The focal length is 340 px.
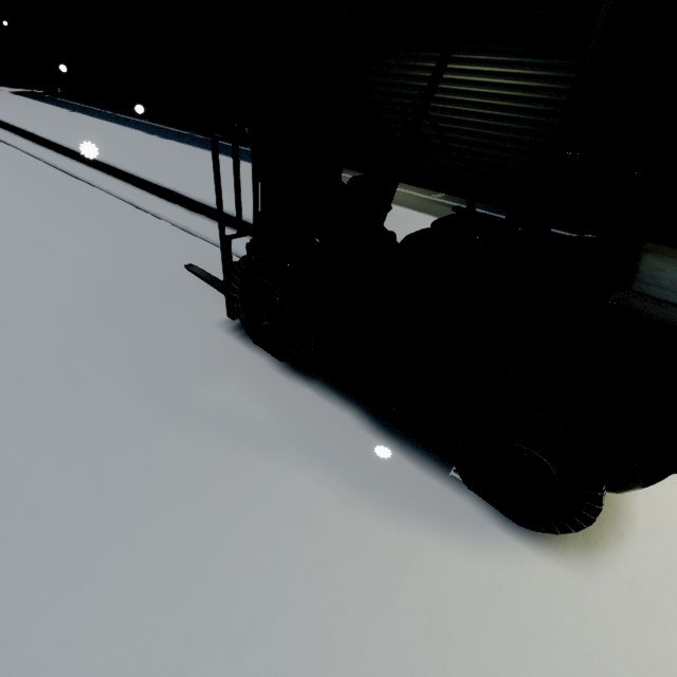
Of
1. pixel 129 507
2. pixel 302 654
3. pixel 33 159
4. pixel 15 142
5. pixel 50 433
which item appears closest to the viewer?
pixel 302 654

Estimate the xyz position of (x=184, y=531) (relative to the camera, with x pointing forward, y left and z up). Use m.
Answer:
(1.43, 0.65, -0.81)

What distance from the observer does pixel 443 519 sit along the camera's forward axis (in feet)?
5.24

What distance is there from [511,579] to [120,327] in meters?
2.79

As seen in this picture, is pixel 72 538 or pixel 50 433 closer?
pixel 72 538

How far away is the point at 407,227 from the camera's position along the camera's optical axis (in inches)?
174

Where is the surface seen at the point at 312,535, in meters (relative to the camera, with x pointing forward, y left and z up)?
(1.48, 0.11, -0.86)

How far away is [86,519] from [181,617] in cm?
59

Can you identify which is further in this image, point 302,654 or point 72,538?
point 72,538

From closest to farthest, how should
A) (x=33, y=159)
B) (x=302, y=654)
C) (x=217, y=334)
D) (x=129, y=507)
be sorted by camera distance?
(x=302, y=654)
(x=129, y=507)
(x=217, y=334)
(x=33, y=159)

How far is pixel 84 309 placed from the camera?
2.62 m

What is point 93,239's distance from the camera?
3.68 metres

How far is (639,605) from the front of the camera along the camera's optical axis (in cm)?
139

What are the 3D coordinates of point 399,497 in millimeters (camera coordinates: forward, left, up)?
(1656, -298, -779)

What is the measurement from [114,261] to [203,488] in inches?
108

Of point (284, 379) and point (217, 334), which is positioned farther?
point (217, 334)

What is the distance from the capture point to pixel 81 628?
114 centimetres

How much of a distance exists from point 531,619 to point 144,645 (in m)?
1.40

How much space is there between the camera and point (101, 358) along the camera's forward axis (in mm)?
2201

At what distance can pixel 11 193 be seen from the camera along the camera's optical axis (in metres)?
4.59

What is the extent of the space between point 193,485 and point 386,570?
94 cm

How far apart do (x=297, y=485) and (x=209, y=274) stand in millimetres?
2263

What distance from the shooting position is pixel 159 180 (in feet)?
15.9
